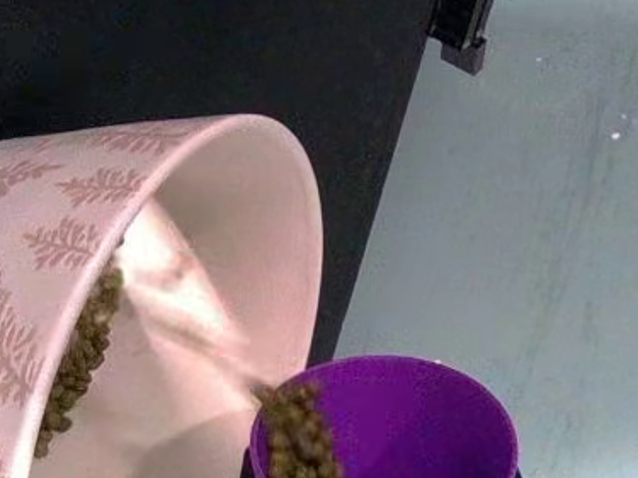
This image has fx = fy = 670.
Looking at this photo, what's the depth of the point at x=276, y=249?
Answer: 22.4 centimeters
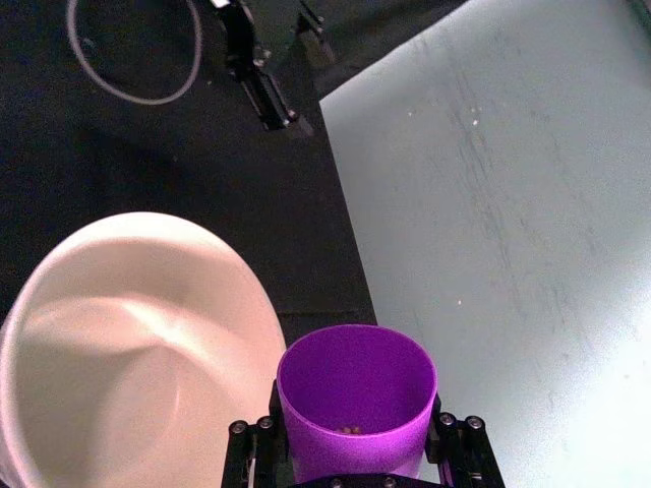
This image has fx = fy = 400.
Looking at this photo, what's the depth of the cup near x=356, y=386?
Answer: 16.5 centimeters
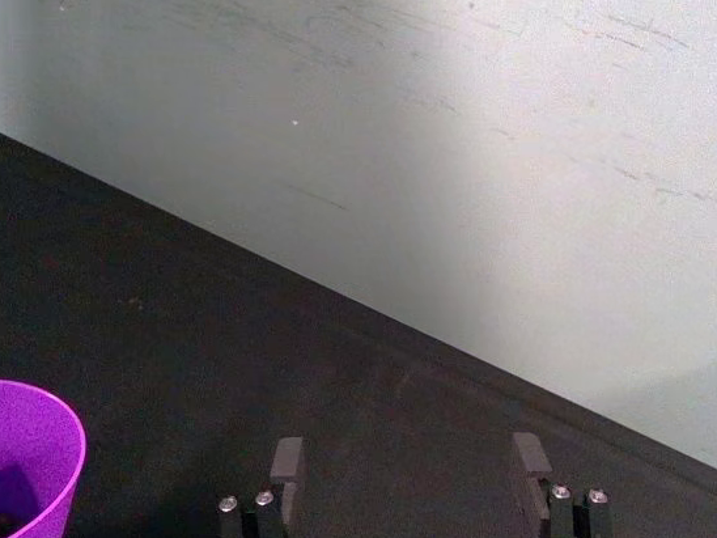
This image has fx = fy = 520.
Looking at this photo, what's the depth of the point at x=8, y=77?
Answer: 85.4 centimeters
